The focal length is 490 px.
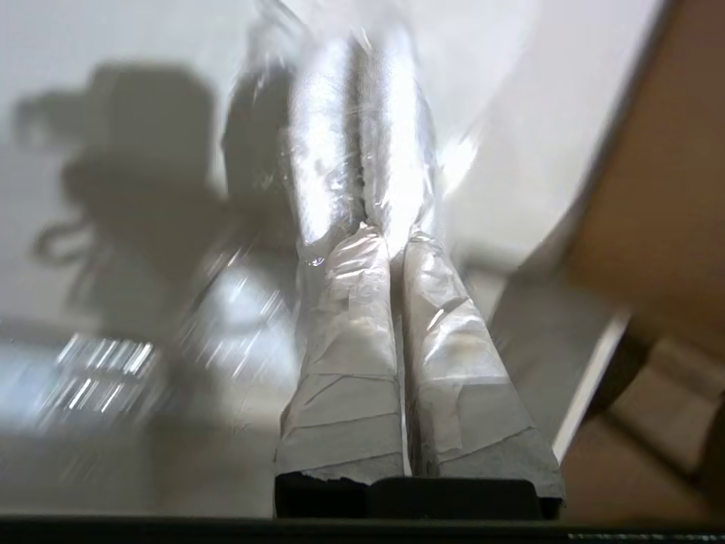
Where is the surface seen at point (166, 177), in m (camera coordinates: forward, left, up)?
(0.232, 0.095, 0.046)

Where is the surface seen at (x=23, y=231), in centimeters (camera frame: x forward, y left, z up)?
(22.1, 15.8, 1.9)

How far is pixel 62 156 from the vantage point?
0.717ft

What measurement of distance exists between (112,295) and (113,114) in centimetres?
8.7

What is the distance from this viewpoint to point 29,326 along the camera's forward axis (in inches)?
9.14

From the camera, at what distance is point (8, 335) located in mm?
231

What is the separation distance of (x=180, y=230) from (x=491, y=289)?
0.595 feet

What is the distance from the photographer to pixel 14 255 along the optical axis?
22.2 cm

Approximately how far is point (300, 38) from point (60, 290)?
168 millimetres

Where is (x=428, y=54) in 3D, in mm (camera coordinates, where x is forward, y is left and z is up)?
(249, -34, 111)

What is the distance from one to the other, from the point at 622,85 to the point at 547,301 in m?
0.134

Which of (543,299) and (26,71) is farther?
(543,299)

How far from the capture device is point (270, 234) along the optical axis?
253 mm

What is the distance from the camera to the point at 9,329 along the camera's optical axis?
23.0cm

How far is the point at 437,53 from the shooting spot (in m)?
0.249

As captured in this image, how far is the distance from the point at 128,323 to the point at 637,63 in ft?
1.034

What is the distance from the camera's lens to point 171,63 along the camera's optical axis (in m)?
0.219

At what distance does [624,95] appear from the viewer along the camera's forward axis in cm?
28.3

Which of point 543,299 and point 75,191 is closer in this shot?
point 75,191
